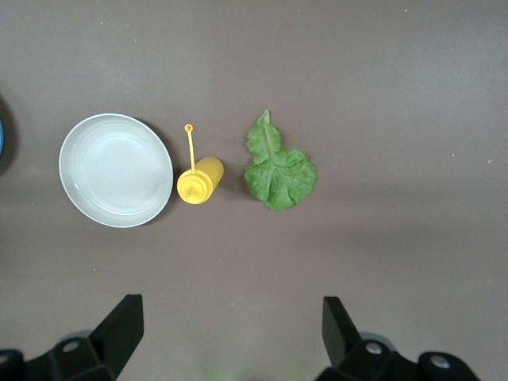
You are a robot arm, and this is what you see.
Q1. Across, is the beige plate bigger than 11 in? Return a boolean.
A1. False

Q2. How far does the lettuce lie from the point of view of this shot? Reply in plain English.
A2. The distance from the camera to the lettuce comes out to 20.8 in.

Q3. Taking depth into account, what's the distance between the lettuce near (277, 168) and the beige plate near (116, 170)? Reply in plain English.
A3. The straight-line distance between the lettuce and the beige plate is 11.2 in.

